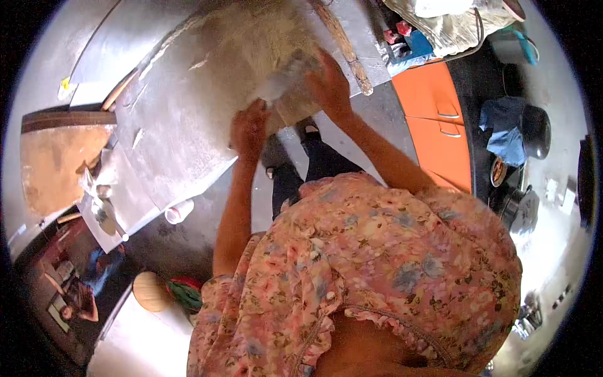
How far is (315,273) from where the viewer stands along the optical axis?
19.0cm

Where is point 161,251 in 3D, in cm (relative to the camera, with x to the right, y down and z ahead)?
(-169.8, 81.2, 182.6)

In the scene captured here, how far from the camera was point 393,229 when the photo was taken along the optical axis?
21.0 cm

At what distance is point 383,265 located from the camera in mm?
182

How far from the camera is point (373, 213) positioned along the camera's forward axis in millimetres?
253

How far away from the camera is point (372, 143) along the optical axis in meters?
0.348

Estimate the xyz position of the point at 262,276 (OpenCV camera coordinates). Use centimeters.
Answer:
(-5.0, 12.2, 23.7)

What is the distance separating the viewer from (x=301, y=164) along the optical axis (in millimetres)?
1368

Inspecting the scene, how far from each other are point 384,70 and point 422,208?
0.429m

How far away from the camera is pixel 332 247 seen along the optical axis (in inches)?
8.63

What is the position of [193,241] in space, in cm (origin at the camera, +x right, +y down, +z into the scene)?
(-110.3, 57.4, 172.9)

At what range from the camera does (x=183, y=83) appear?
43.9cm

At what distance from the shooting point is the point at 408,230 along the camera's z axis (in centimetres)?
20.2
